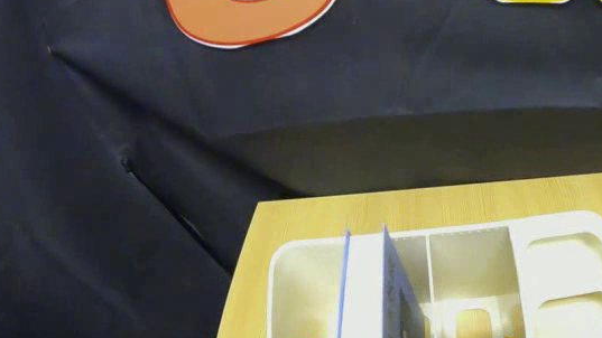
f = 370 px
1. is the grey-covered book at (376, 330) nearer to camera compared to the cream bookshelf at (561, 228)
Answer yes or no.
Yes
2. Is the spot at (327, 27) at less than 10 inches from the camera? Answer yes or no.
No
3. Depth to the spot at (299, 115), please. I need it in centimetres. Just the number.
55.8
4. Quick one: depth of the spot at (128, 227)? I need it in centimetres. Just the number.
73.2
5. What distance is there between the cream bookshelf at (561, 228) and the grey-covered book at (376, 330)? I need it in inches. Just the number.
8.0
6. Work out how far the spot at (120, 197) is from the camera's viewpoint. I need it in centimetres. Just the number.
71.3
